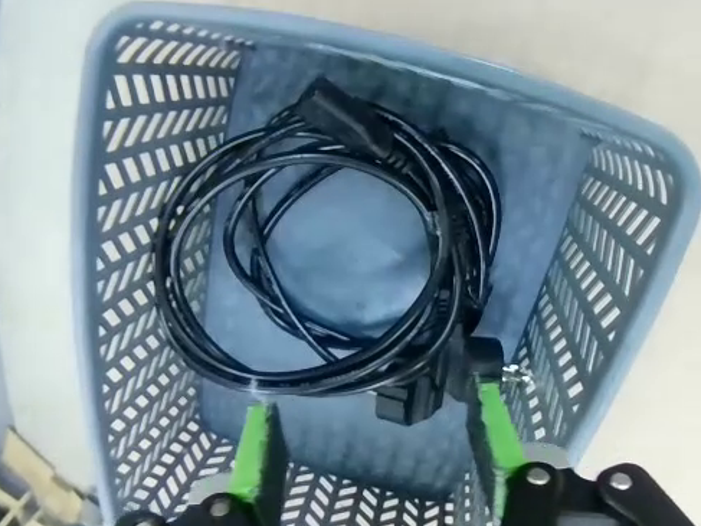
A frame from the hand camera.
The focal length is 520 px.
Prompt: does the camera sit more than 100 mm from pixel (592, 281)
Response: Yes.

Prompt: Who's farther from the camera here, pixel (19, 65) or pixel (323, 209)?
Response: Farther: pixel (19, 65)

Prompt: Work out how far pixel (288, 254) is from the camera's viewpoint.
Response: Pixel (288, 254) sits about 316 mm away.

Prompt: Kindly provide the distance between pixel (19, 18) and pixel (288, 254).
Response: That's roughly 1543 mm.

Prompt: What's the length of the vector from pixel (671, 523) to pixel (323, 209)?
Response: approx 250 mm

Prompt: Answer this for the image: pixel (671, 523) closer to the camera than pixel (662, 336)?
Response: Yes.

